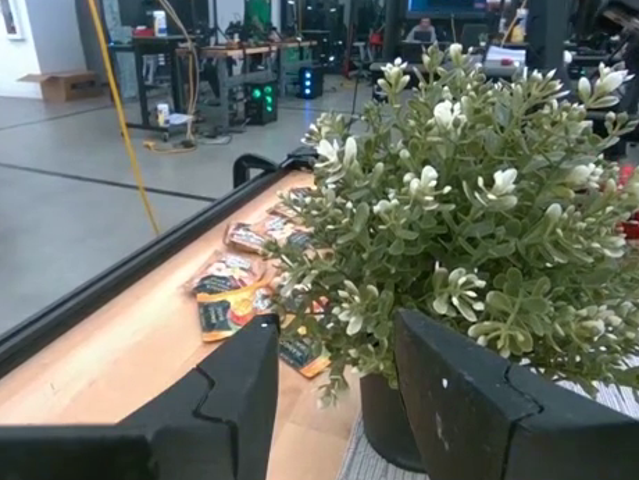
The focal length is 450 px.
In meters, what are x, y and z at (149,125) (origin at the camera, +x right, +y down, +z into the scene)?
(-1.627, -1.087, 4.192)

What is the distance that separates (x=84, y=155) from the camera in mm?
3657

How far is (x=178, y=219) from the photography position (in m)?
2.580

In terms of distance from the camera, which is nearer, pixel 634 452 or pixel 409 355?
pixel 634 452

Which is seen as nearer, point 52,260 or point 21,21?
point 52,260

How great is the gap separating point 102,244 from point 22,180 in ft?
4.616

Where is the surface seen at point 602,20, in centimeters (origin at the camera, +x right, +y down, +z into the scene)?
(29.3, -22.8, 48.5)

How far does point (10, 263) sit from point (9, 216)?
67.2 cm

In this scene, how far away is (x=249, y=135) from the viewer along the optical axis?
4.324 m

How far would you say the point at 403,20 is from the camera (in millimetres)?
1161

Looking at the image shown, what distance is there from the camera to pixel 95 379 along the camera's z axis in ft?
1.055

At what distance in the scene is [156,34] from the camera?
3585 millimetres

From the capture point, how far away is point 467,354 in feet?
0.258

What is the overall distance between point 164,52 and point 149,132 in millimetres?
900

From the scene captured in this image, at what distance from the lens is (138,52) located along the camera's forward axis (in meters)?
3.644

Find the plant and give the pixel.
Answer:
(495,227)

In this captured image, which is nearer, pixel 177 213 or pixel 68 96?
pixel 177 213

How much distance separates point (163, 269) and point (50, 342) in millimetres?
139
